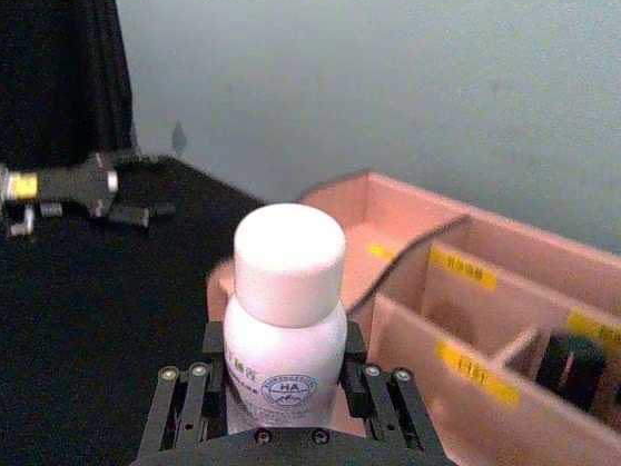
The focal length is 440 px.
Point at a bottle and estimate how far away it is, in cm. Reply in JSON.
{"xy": [285, 318], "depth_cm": 12.2}
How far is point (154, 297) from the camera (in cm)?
47.7
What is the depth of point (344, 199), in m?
0.416
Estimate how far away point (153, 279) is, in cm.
51.0
